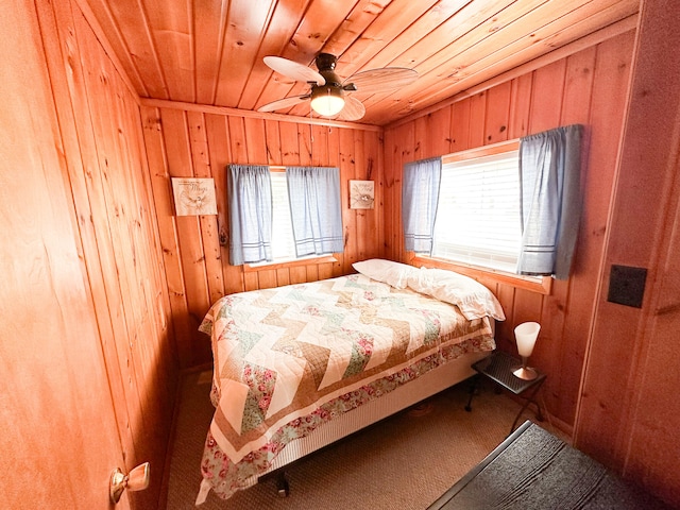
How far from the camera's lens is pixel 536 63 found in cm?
179

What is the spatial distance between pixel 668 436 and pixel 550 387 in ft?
4.18

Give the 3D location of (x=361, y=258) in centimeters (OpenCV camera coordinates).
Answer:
(27, 5, 336)

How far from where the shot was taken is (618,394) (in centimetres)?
90

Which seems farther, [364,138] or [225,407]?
[364,138]

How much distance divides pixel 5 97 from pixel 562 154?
7.43ft

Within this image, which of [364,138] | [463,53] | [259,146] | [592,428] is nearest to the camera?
[592,428]

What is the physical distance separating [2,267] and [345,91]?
1.75 m

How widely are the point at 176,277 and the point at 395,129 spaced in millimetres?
2700

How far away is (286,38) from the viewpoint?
4.83 feet

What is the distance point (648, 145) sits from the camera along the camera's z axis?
795 mm

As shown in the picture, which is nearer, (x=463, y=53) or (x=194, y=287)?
(x=463, y=53)

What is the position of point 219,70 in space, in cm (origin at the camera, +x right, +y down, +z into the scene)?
(-79, -121, 180)

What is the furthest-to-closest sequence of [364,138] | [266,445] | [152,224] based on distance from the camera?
[364,138] > [152,224] > [266,445]

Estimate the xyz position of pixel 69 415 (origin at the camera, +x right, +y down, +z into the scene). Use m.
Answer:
(-0.51, 0.30, 0.52)

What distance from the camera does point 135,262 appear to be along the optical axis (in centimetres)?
159

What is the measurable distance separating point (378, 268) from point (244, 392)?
75.6 inches

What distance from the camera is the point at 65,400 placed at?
20.2 inches

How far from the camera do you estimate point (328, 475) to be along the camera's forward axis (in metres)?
1.58

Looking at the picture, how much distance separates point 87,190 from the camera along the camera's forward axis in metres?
1.02

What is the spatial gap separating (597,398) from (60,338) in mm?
1537

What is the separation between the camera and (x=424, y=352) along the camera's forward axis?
1757 mm

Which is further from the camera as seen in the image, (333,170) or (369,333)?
(333,170)
